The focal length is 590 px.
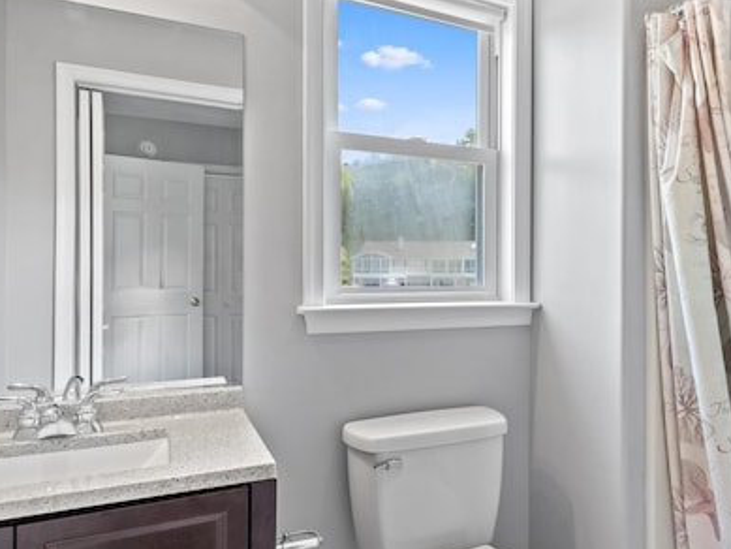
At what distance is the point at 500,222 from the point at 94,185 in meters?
1.18

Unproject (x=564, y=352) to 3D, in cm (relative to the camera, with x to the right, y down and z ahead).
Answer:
(62, 24, 175)

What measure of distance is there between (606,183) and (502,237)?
45 centimetres

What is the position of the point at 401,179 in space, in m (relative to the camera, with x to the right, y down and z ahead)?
(0.12, -0.31, 1.91)

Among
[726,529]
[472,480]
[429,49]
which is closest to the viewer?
[726,529]

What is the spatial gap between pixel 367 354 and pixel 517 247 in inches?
24.3

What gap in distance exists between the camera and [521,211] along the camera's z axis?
1.92 metres

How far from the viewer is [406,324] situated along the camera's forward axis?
1.77 m

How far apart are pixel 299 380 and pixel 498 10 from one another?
1378mm

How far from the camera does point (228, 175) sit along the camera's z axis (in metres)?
1.64

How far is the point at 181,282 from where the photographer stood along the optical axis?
1.62m

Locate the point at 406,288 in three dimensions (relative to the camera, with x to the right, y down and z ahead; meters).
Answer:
(0.14, 0.05, 1.90)

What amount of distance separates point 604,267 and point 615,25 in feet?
2.19

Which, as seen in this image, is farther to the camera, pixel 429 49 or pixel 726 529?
pixel 429 49

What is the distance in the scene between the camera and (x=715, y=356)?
4.50 feet

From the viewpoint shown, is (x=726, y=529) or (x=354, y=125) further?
(x=354, y=125)

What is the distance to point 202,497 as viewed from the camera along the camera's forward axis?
114cm

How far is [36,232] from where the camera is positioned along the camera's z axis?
5.01ft

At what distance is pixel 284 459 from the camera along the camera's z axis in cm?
168

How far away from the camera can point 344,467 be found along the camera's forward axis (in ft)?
5.70

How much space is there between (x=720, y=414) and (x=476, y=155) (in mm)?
1090

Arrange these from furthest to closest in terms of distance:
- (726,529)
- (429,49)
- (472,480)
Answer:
(429,49) > (472,480) > (726,529)
